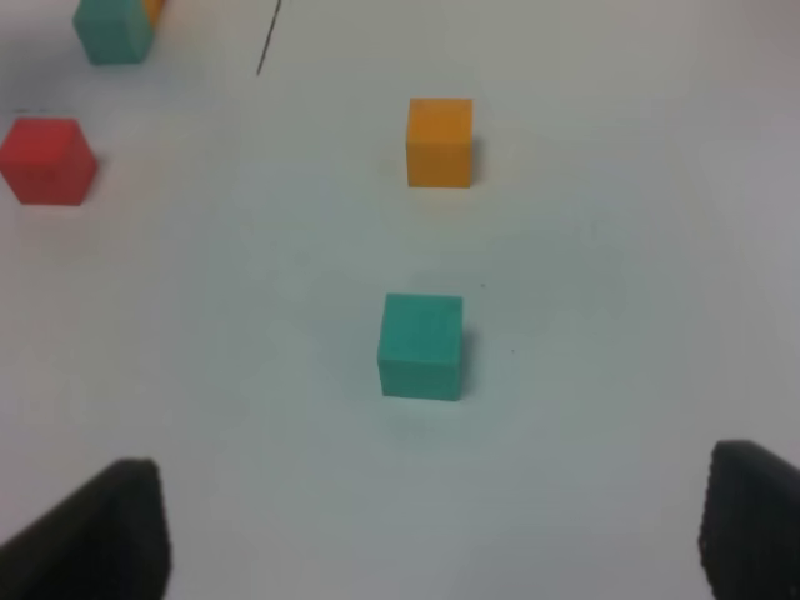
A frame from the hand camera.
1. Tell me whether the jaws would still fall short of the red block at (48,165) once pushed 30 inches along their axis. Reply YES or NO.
NO.
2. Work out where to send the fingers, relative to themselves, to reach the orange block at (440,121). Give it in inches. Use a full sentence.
For the tool tip to get to the orange block at (440,121), move it 0.9 inches right, 0.0 inches up and 14.6 inches forward.
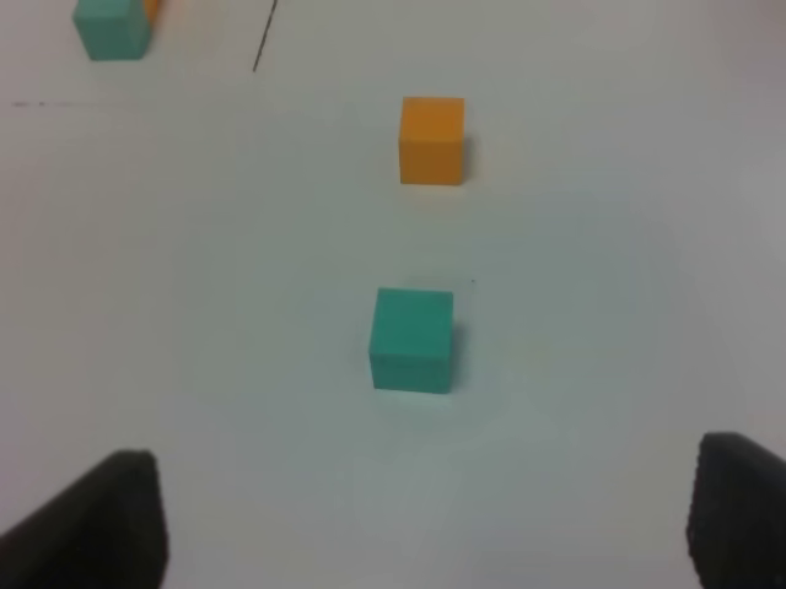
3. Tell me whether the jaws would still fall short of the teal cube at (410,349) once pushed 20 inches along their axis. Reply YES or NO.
NO.
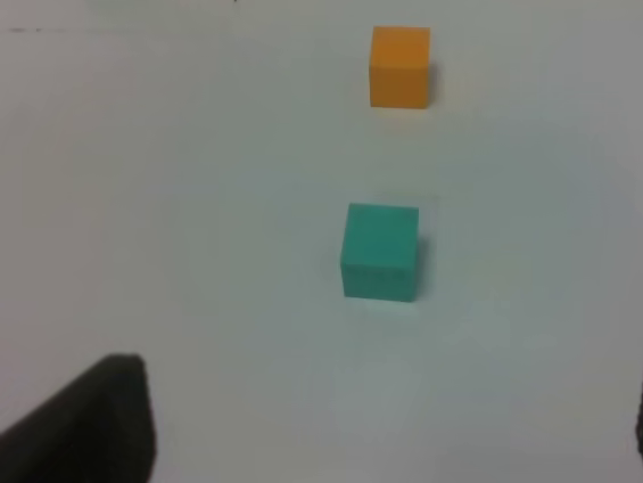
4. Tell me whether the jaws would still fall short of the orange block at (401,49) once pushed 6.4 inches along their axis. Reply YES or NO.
YES.
